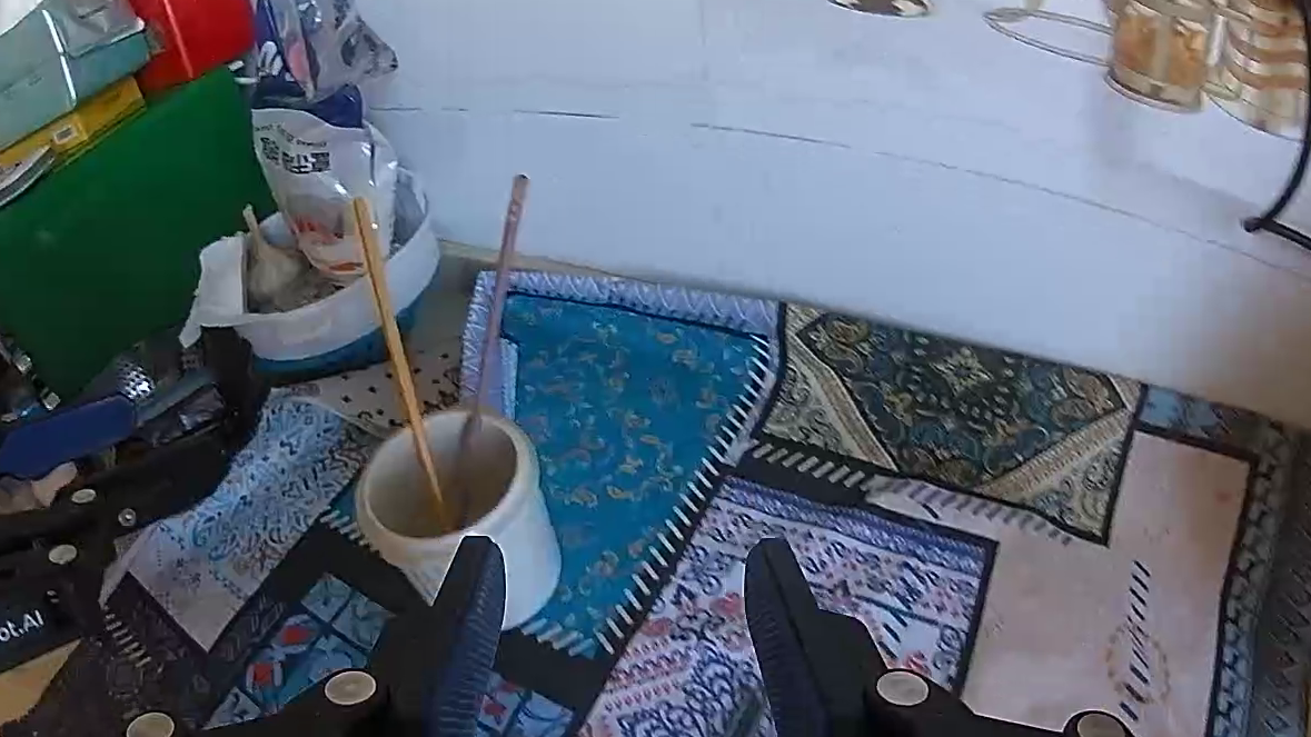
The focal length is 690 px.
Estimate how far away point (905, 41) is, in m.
0.287
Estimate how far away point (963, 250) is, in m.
0.347
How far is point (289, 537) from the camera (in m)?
0.422
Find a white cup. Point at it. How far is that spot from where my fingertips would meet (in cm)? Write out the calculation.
Where the fingertips would meet: pixel (623, 578), depth ≈ 12.9 cm
White cup: pixel (504, 505), depth ≈ 30.5 cm
Ahead = object depth − fingertip depth = 30.5 − 12.9 = 17.6 cm
Right of the fingertips ≈ -5.2 cm
Down from the fingertips ≈ 1.6 cm
Straight-line distance = √(ahead² + right² + down²) = √(17.6² + (-5.2)² + 1.6²) = 18.4 cm
